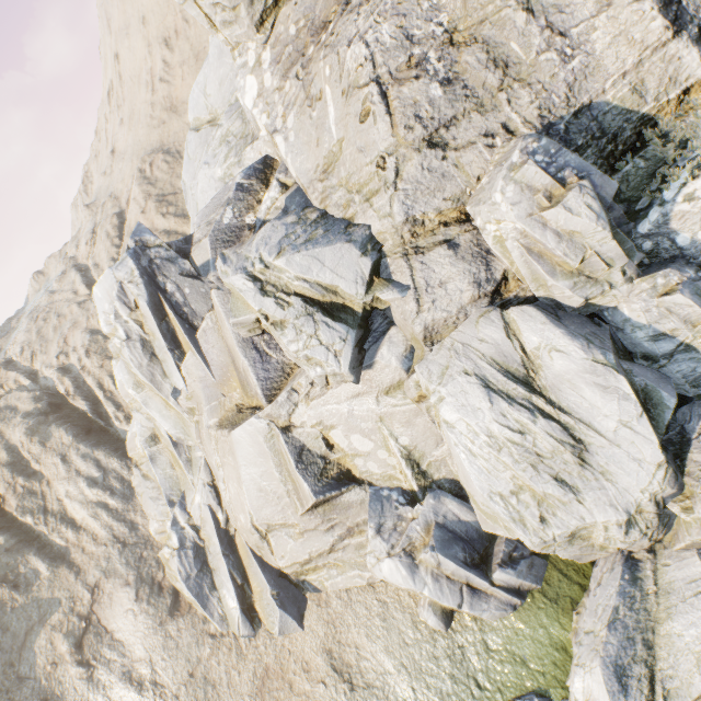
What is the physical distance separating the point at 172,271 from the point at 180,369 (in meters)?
4.12

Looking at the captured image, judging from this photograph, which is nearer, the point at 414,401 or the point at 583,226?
the point at 583,226

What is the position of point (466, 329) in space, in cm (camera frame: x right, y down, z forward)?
(328, -61, 996)

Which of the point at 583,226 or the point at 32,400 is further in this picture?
the point at 32,400

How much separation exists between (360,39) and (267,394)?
11.3 metres

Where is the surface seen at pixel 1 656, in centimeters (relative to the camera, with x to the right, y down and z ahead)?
(-1700, 1492, 1708)

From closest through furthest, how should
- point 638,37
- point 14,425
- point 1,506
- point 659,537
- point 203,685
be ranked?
1. point 638,37
2. point 659,537
3. point 203,685
4. point 1,506
5. point 14,425

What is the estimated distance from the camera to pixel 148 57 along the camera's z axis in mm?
34344

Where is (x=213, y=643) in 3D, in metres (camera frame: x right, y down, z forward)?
(-5.68, 12.11, 14.49)

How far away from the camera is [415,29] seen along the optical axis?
30.5ft

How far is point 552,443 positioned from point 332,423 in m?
6.68

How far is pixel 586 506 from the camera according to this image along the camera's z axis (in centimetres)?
817

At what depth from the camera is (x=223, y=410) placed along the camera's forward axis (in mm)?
14414

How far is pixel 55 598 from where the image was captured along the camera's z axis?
1798 centimetres

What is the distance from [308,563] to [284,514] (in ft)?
6.88

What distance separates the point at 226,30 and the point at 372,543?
721 inches

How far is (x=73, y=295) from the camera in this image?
31453 mm

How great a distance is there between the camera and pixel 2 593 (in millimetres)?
18703

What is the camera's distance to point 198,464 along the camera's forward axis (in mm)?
16219

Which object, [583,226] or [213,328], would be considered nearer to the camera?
[583,226]

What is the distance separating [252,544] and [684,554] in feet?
45.1

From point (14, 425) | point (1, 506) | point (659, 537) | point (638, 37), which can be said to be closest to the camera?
point (638, 37)

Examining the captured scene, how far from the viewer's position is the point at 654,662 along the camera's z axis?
7781mm
